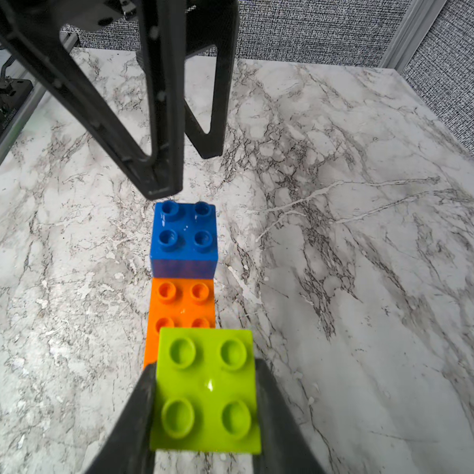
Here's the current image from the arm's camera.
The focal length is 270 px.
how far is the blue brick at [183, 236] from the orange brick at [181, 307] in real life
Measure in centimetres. 3.0 cm.
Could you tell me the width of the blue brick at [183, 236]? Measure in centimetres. 2.9 cm.
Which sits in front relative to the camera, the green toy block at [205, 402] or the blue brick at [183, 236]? The green toy block.
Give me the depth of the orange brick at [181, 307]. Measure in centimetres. 11.8 cm.
